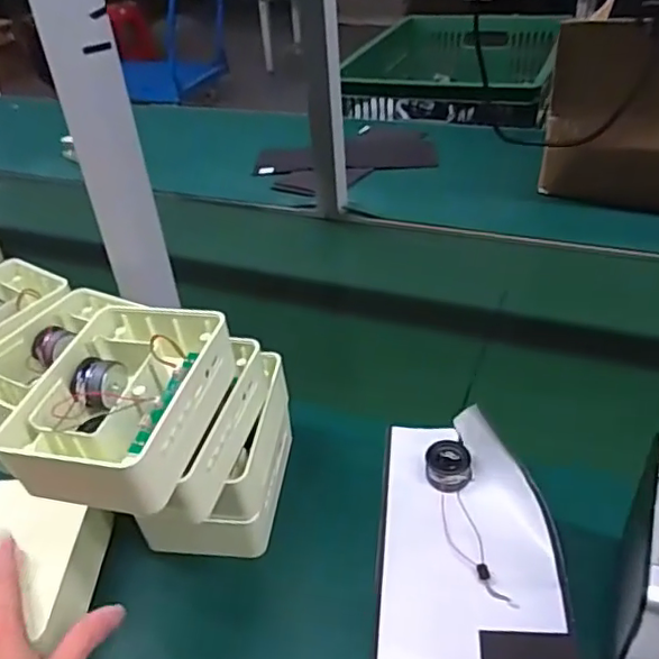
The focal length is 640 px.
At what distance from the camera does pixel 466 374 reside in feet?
2.384

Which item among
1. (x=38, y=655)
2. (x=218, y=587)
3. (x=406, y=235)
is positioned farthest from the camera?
(x=406, y=235)

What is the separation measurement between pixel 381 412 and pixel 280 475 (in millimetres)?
195

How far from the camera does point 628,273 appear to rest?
2.963 feet

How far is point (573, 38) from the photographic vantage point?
87.3 cm

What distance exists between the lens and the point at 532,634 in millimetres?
444

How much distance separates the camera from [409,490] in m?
0.546

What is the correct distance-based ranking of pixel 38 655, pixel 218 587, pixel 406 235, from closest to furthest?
pixel 38 655
pixel 218 587
pixel 406 235

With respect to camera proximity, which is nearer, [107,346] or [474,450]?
[107,346]

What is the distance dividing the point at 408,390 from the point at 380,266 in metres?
0.382

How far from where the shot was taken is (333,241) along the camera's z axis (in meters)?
1.060

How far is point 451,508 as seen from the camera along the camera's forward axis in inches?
20.66

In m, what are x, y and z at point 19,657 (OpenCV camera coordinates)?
(-0.185, 0.196, 0.381)

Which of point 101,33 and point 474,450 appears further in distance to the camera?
point 474,450

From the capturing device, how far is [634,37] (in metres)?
0.844

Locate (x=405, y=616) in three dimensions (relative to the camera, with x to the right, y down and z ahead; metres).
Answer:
(0.055, 0.208, 0.461)

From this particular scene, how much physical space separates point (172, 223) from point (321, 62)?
0.356 metres

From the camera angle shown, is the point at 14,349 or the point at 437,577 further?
the point at 14,349

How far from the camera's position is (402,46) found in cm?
170.5

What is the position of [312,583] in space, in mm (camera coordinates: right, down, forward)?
(-13, 197, 496)

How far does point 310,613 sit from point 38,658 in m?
0.185

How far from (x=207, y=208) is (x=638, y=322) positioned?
677 millimetres

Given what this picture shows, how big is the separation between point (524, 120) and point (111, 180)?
3.119ft
